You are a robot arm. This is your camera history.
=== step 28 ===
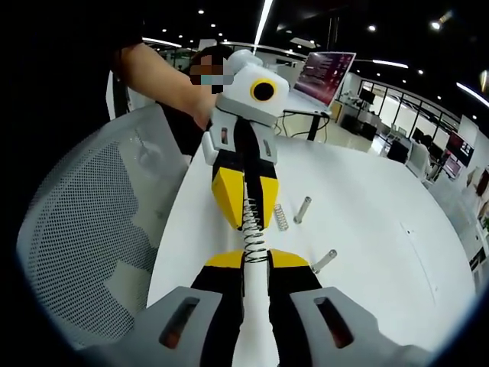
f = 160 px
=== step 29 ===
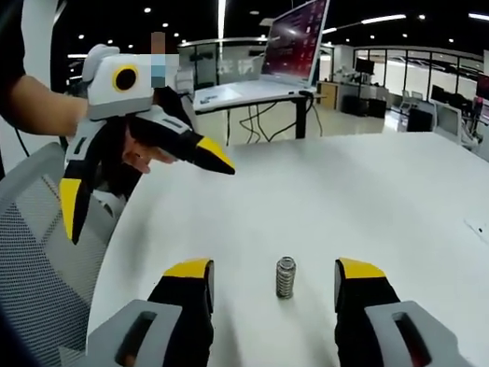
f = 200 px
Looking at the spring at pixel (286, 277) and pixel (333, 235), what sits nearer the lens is the spring at pixel (286, 277).
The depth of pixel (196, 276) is 88 millimetres.
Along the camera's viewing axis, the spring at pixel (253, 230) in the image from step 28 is 124 millimetres out.
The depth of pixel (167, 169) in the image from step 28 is 303 millimetres.
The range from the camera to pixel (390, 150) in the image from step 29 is 454 millimetres.
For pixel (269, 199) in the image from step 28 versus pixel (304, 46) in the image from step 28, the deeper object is pixel (304, 46) in the image from step 28.
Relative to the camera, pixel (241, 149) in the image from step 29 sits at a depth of 512 millimetres.
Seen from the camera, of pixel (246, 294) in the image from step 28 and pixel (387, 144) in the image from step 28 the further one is pixel (387, 144) in the image from step 28.
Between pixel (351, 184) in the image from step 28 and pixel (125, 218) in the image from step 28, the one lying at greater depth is pixel (351, 184) in the image from step 28.
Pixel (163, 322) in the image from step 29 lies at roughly 53 millimetres from the camera.
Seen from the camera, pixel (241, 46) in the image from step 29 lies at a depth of 4656 millimetres.
